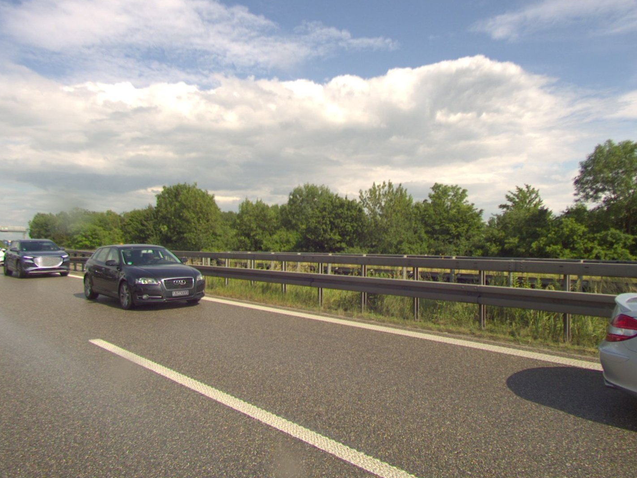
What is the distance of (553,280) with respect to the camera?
361 inches

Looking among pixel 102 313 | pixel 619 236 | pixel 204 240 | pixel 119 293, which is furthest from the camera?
pixel 204 240

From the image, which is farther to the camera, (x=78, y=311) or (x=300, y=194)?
(x=300, y=194)

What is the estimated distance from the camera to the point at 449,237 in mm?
38559

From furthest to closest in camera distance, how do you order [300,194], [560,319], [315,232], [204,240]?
[204,240]
[300,194]
[315,232]
[560,319]

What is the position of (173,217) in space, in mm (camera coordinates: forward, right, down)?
(75561, -24691, -3450)

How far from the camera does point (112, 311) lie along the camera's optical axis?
959cm

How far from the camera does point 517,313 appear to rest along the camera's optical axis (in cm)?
821

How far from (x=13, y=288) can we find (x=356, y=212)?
32.5 metres

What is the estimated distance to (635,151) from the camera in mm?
28040

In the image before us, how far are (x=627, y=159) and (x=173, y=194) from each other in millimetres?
68310

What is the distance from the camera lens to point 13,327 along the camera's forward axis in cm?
788

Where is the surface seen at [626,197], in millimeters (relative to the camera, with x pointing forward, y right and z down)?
(27741, 19100, -2522)

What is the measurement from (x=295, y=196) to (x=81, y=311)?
44960 mm

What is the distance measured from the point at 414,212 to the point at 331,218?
817cm

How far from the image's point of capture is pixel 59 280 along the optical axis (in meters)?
18.1

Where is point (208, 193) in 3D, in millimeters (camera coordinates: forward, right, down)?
(67937, -16852, -6692)

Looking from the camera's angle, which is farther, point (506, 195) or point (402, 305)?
point (506, 195)

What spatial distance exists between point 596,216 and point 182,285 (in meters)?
29.0

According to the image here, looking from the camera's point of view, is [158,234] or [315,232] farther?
[158,234]

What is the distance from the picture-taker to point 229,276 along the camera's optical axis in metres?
12.5

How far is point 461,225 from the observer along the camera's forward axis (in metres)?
40.7

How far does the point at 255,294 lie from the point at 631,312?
8829 millimetres
